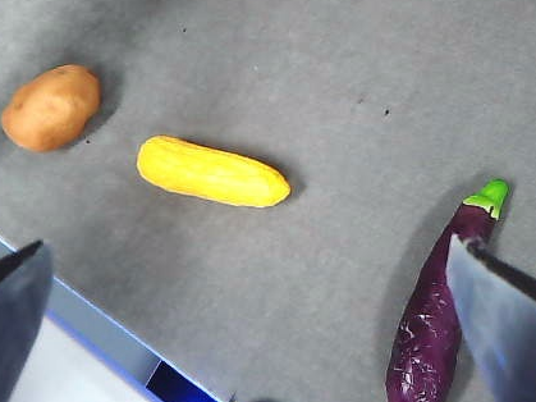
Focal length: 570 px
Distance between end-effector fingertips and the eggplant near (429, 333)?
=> I estimate 0.286 meters.
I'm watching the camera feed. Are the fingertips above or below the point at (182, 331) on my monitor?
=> The fingertips appear above the point at (182, 331) in the frame.
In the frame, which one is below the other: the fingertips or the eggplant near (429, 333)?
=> In the frame, the eggplant near (429, 333) is below the fingertips.
